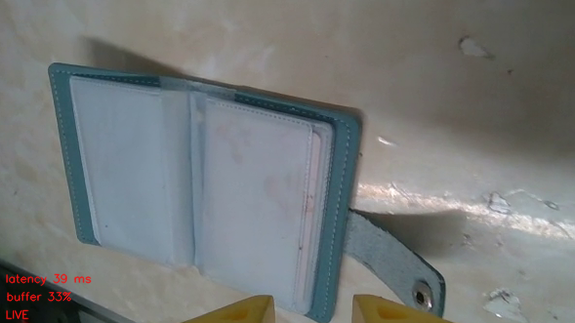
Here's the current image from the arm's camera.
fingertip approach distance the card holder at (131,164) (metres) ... 0.103
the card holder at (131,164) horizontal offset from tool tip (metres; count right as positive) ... -0.090
